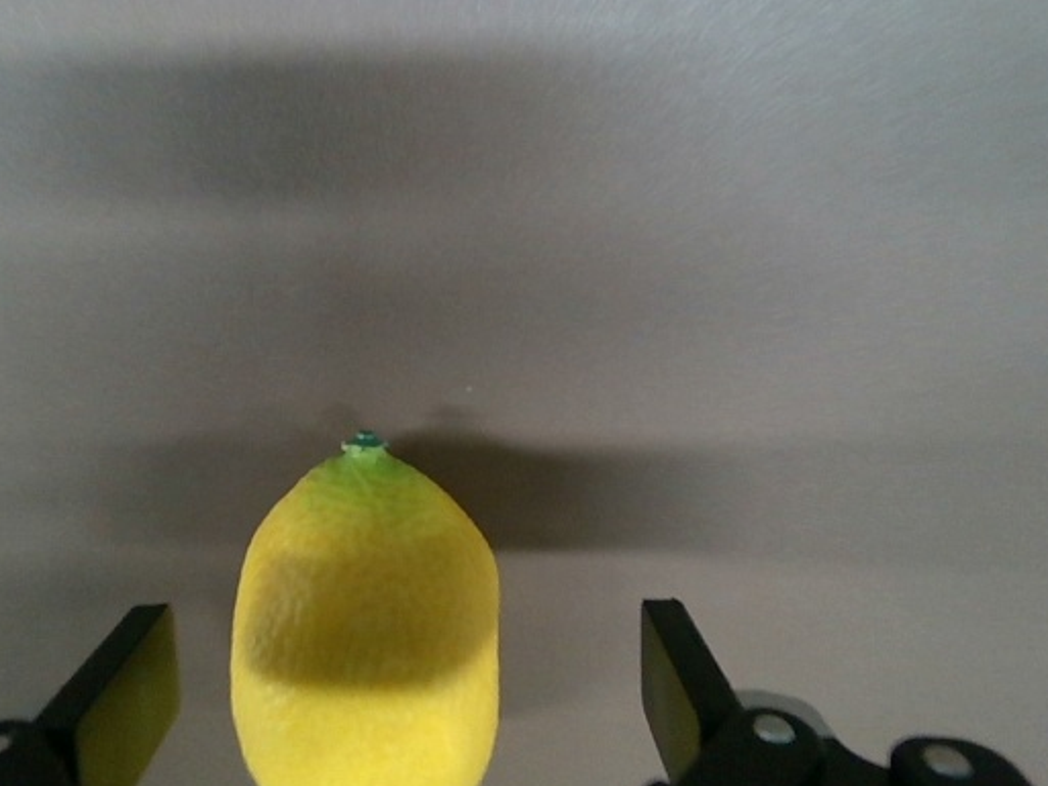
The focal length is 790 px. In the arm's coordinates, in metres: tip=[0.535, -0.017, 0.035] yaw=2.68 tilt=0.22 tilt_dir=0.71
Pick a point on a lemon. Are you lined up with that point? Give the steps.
Lemon: at (366, 650)
Where the gripper would land: (410, 613)
Offset right in the image ≈ -0.006 m
Offset up in the image ≈ 0.004 m
Image right, in the arm's axes = (cos(yaw), sin(yaw)) = (cos(2.68), sin(2.68)) = (-0.895, 0.445)
Image up, in the arm's axes = (-sin(yaw), cos(yaw)) = (-0.445, -0.895)
Move = offset right · image right + offset up · image up = -0.006 · (-0.895, 0.445) + 0.004 · (-0.445, -0.895) = (0.004, -0.006) m
Goal = tip + move = (0.535, -0.017) + (0.004, -0.006) = (0.539, -0.023) m
Length of the move = √(0.004² + (-0.006)²) = 0.007 m
Lined up (within 0.02 m)? 0.007 < 0.02, so yes
